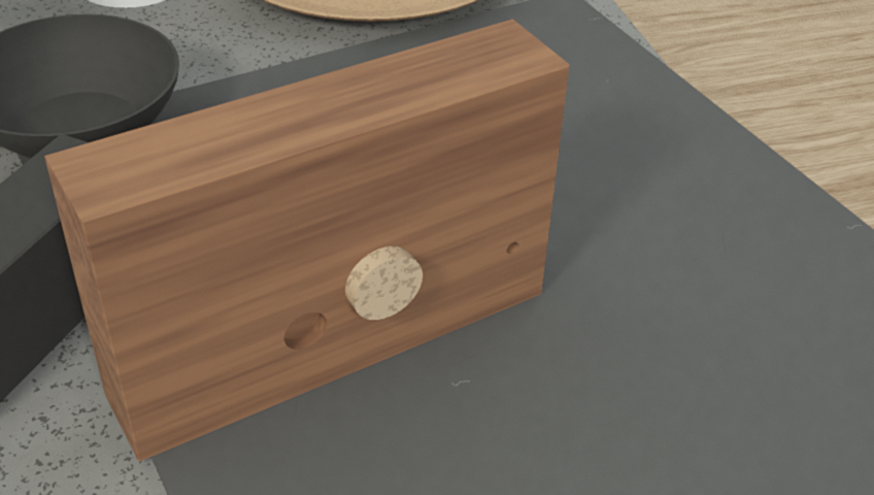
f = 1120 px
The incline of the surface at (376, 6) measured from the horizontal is 3 degrees.
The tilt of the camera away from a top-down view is 49 degrees.
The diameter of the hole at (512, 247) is 0.5 centimetres.
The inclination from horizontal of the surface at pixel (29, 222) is 0 degrees.
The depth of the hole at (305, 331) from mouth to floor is 0.6 centimetres.
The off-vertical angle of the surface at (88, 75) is 44 degrees.
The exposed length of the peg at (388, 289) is 0.6 centimetres.
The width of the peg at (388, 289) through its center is 2.6 centimetres.
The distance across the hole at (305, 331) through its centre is 1.6 centimetres.
